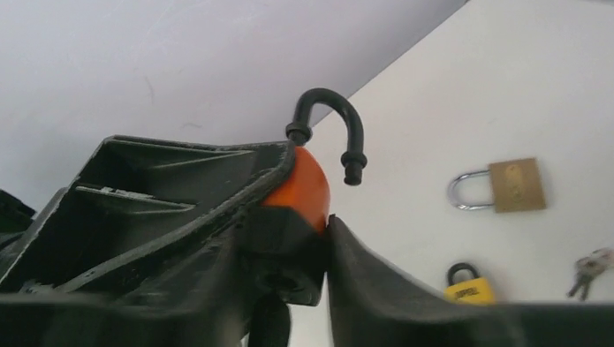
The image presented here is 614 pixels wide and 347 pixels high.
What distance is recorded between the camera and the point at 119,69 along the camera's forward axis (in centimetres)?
56.0

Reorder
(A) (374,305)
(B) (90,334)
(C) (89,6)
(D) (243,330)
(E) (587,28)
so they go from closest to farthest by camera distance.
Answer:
1. (B) (90,334)
2. (A) (374,305)
3. (D) (243,330)
4. (C) (89,6)
5. (E) (587,28)

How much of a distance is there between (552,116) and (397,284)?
1.670 feet

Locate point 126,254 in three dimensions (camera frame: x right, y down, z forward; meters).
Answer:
(-0.054, 0.024, 0.111)

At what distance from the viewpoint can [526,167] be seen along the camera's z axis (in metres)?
0.45

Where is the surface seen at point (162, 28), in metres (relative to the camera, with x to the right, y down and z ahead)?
(-0.216, -0.216, 0.560)

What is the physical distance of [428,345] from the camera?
0.139 feet

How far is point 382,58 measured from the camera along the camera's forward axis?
77.0 cm

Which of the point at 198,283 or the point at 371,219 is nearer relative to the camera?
the point at 198,283

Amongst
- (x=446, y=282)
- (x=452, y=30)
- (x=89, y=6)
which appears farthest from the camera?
(x=452, y=30)

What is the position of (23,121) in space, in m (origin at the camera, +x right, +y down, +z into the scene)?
(-0.412, -0.076, 0.533)

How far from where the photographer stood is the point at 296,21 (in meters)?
0.65

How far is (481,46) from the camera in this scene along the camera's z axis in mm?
629

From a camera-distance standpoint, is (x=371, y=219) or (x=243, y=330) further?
(x=371, y=219)

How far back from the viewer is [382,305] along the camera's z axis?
68 millimetres

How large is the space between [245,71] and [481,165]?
1.314 feet

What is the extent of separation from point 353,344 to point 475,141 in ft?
1.66

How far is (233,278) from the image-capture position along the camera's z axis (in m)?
0.09

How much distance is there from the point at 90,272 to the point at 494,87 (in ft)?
1.92

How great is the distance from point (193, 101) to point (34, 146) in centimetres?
25.0

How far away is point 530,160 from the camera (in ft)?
1.48

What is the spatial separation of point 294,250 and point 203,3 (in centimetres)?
56.0

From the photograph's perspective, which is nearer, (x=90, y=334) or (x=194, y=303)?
(x=90, y=334)
